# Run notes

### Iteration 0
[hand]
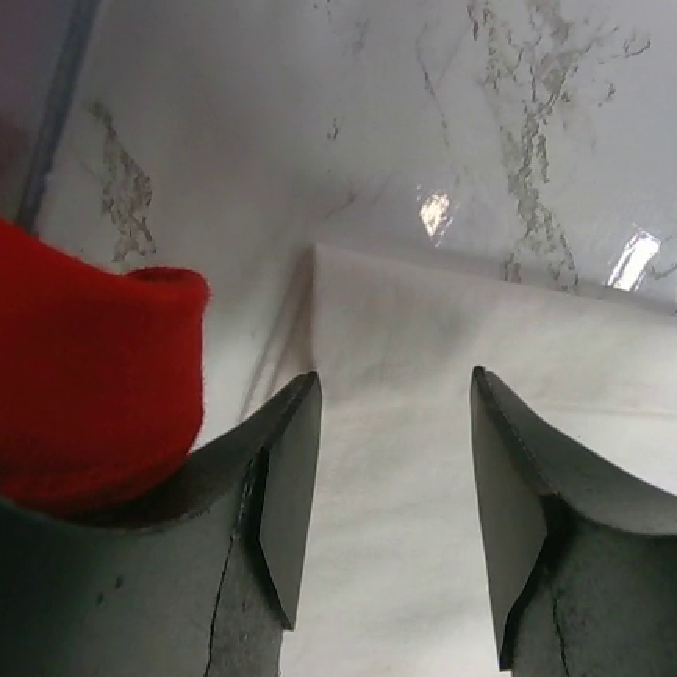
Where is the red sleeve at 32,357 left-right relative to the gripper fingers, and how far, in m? 0.043 metres to the left.

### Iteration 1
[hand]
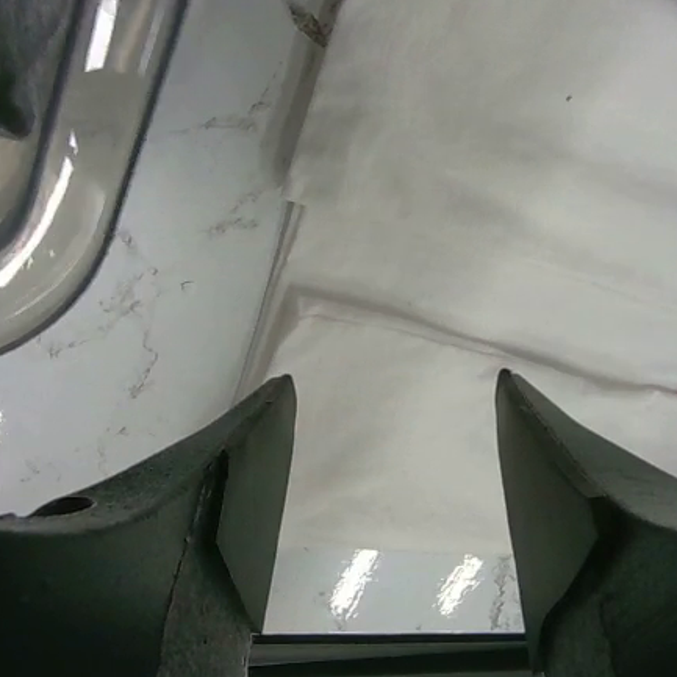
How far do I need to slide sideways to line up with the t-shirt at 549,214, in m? 0.061 metres to the right.
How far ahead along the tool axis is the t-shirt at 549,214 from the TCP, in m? 0.102 metres.
